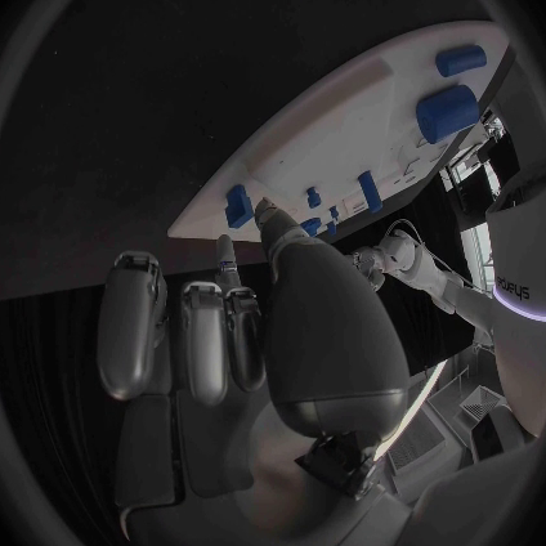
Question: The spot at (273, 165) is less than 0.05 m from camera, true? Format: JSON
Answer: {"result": false}

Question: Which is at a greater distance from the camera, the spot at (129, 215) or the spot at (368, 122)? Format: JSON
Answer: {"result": "spot at (129, 215)"}

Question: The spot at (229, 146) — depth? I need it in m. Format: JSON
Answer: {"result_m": 0.104}

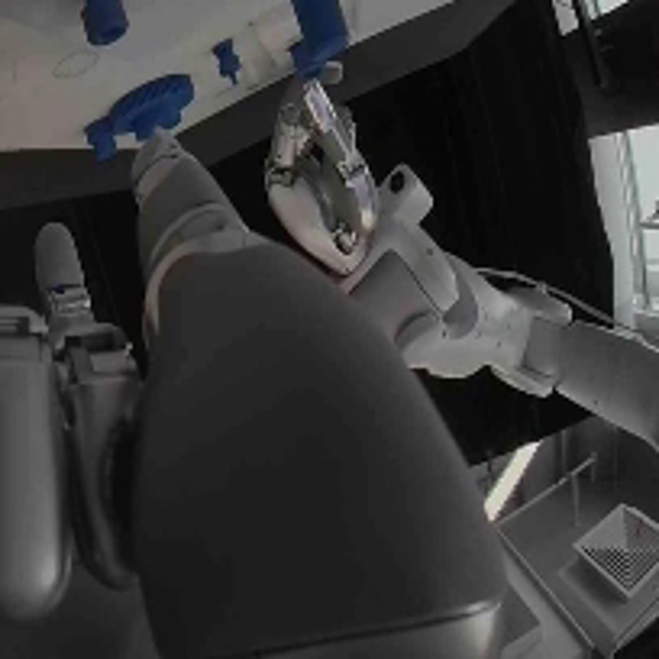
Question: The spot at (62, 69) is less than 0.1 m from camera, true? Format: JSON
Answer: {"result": false}

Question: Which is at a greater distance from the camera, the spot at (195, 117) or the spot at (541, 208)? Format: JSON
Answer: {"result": "spot at (541, 208)"}

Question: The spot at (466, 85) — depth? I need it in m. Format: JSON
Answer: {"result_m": 1.383}

